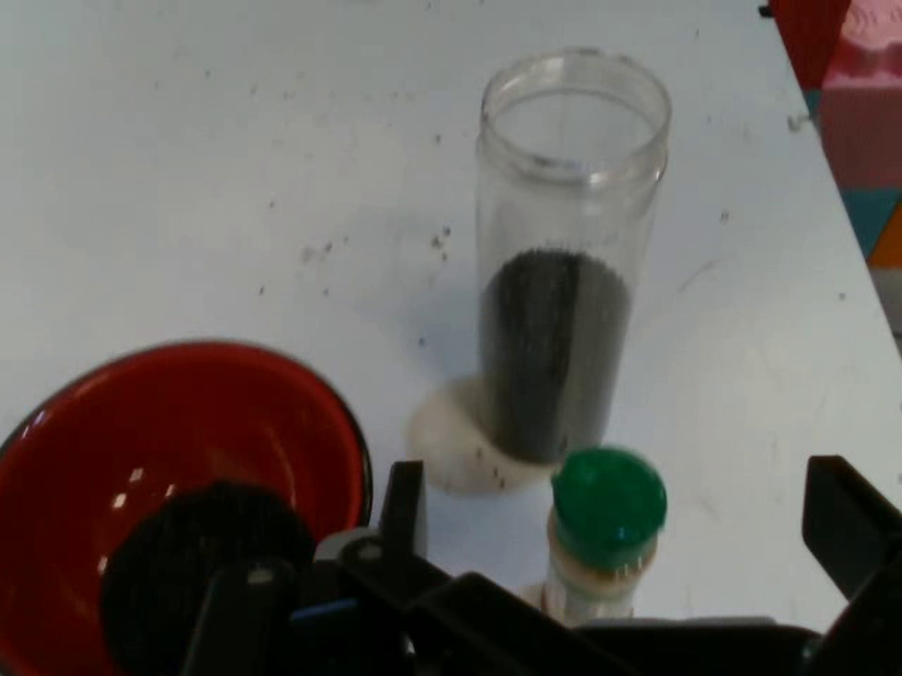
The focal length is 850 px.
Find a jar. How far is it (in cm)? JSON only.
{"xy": [571, 147], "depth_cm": 30.8}
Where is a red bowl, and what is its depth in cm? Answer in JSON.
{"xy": [171, 418], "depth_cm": 38.7}
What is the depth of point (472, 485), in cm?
39.7
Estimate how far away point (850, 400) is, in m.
0.417
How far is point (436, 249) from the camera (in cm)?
49.1
